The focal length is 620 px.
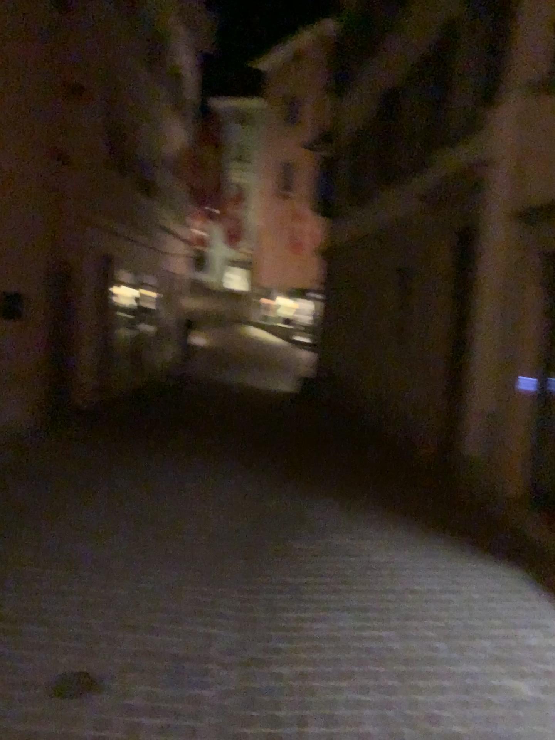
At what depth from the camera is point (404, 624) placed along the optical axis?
3219mm

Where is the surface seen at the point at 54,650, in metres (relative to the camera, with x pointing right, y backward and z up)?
(-1.02, -2.86, -1.33)

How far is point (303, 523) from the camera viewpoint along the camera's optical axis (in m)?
4.79

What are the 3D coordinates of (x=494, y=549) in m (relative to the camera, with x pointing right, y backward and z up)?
(1.51, -4.30, -1.30)

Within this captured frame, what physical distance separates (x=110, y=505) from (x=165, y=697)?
249 cm

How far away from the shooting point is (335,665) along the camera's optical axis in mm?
2857

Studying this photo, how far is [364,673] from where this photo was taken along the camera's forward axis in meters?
2.79

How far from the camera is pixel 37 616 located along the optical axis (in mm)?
3162

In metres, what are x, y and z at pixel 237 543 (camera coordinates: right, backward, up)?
(-0.28, -4.34, -1.27)

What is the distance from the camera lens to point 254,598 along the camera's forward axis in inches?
138

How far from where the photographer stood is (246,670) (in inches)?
110

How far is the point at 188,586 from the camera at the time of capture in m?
3.62

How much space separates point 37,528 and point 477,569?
117 inches

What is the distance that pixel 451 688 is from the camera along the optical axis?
2.69m
